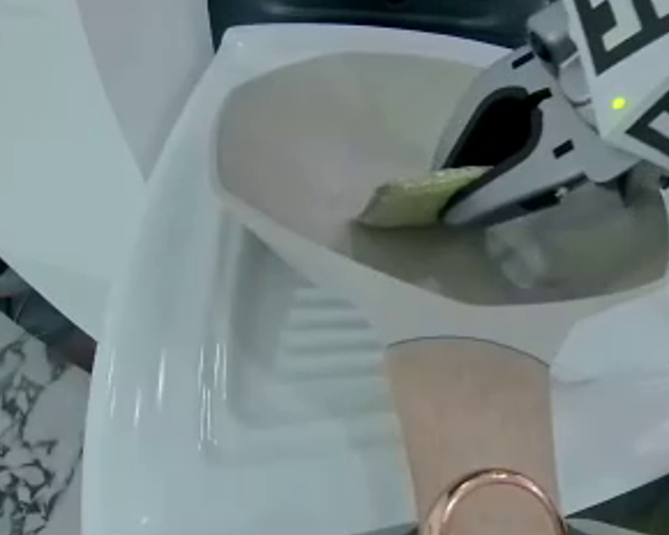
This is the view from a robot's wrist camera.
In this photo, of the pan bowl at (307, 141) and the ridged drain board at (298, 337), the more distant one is the pan bowl.
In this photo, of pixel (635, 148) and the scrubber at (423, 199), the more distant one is the scrubber at (423, 199).
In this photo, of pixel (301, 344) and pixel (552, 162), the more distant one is pixel (301, 344).
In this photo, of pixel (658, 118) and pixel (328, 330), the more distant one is pixel (328, 330).
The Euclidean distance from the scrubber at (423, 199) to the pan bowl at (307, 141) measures 115 mm.
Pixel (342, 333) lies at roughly 211 mm from the camera.
